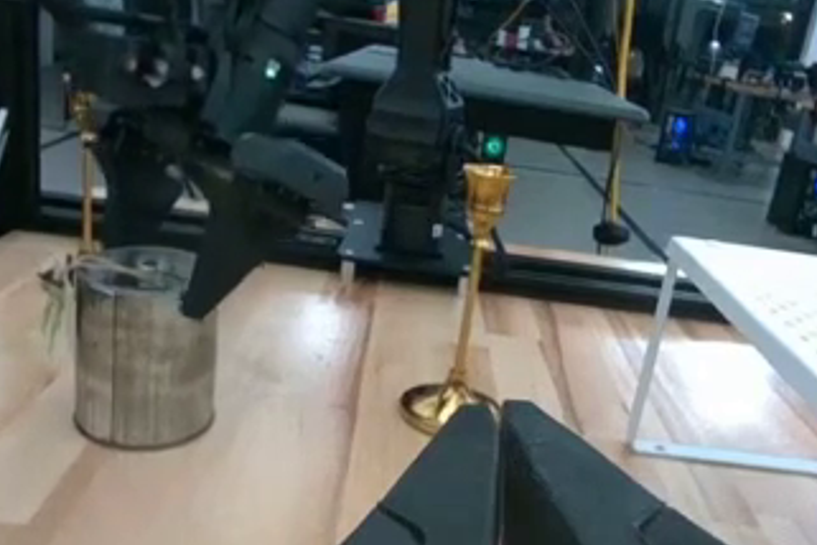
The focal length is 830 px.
the can @ (143, 345) span across	7.2 cm
the can @ (143, 345) maximum length	10.8 cm
the can @ (143, 345) depth from viewpoint	42.5 cm
